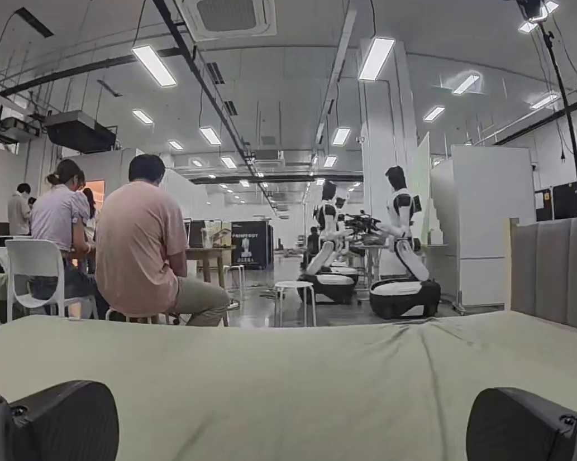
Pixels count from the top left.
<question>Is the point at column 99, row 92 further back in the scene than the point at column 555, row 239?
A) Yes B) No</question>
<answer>A</answer>
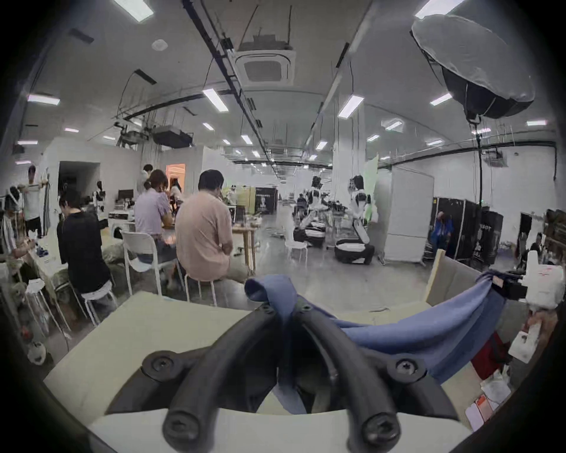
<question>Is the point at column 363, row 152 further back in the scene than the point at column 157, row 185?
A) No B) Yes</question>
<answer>B</answer>
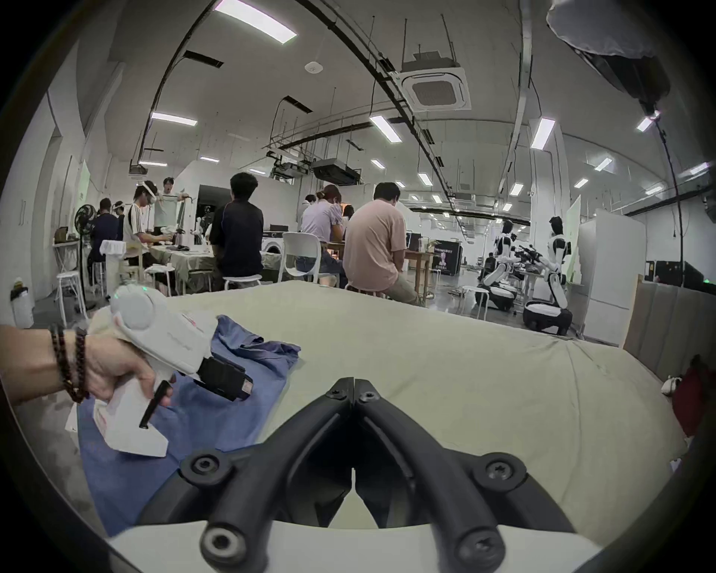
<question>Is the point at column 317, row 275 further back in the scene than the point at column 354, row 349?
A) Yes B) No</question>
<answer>A</answer>
